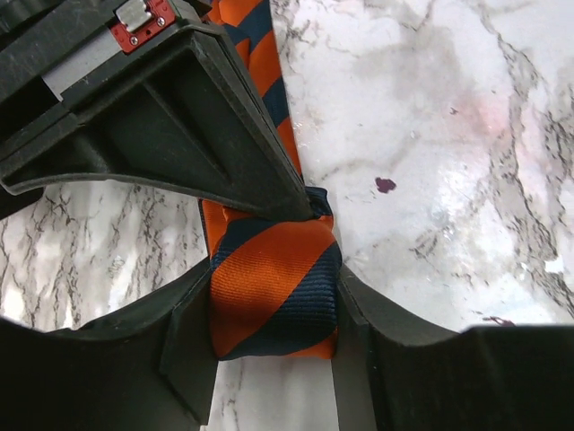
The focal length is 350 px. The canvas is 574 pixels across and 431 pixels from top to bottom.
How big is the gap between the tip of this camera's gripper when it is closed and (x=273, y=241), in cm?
3.0

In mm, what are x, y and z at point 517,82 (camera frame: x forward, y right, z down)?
(167, 109, -66)

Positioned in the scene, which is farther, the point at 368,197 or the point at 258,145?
the point at 368,197

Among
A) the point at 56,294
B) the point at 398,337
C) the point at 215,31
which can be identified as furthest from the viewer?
the point at 56,294

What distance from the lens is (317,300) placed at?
0.114 meters

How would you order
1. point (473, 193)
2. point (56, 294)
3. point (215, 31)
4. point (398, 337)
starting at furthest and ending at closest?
point (56, 294) → point (473, 193) → point (215, 31) → point (398, 337)

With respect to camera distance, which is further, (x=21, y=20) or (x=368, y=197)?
(x=368, y=197)

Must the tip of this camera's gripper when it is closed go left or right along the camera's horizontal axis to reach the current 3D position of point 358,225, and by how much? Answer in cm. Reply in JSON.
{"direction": "right", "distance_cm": 3.8}

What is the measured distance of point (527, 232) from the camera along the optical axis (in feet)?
0.486

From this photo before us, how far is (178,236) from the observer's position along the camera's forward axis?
179 mm

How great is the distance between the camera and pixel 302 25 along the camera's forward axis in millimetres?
200

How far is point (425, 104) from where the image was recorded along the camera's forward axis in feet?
0.566

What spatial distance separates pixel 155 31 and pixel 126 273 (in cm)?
12.1

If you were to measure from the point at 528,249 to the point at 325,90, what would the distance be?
0.398ft

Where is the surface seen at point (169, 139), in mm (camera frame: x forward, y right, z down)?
(134, -46, -30)

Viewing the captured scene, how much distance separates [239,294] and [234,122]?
2.50 inches

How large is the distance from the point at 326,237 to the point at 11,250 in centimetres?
18.5

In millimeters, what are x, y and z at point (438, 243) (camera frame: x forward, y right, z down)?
(154, 65, 11)

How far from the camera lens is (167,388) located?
7.6cm

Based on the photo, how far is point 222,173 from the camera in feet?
0.461

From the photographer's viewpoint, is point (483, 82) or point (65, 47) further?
point (483, 82)

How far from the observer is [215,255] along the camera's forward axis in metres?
0.121

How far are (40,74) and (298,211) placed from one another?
0.324 ft

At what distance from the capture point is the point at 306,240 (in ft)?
0.404

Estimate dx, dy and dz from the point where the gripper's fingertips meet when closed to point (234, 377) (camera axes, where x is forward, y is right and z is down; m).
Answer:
(0.006, -0.018, 0.051)

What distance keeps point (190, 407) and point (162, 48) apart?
105 millimetres

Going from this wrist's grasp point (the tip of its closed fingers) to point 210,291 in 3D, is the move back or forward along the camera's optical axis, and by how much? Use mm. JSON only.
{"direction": "back", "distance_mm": 34}
